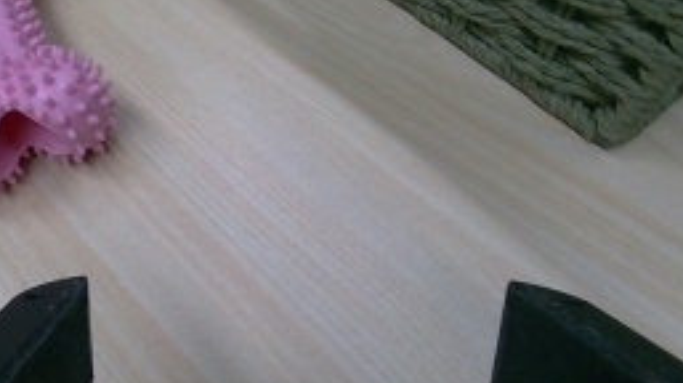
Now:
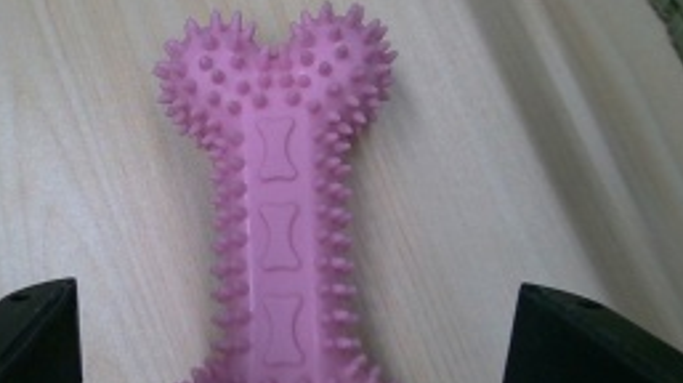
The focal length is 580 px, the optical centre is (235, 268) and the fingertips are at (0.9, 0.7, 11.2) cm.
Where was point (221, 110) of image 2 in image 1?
out of view
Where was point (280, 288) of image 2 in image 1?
out of view
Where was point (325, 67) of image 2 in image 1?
out of view
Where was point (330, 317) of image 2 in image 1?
[19, 31]
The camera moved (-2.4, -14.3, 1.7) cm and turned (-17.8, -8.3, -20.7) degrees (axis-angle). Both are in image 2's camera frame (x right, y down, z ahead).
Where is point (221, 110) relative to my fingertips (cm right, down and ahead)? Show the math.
Same point in image 1: out of view, so can't triangulate
Estimated depth ≈ 13.5 cm
Right of the camera = (x - centre x) * depth / focal length = (221 - 235) * 13.5 / 580 = -0.3 cm
Down from the camera = (y - centre y) * depth / focal length = (110 - 268) * 13.5 / 580 = -3.7 cm
From the fingertips = (right, down, depth) - fingertips = (-0.3, -3.7, 13.5) - (0.9, 0.7, 11.2) = (-1.2, -4.4, 2.3) cm
Between the fingers? no
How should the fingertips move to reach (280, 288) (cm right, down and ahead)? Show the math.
Same point in image 1: out of view, so can't triangulate
Estimated depth ≈ 12.6 cm
Right of the camera = (x - centre x) * depth / focal length = (280 - 235) * 12.6 / 580 = 1.0 cm
Down from the camera = (y - centre y) * depth / focal length = (288 - 268) * 12.6 / 580 = 0.4 cm
From the fingertips = (right, down, depth) - fingertips = (1.0, 0.4, 12.6) - (0.9, 0.7, 11.2) = (0.1, -0.3, 1.4) cm
Between the fingers? maybe
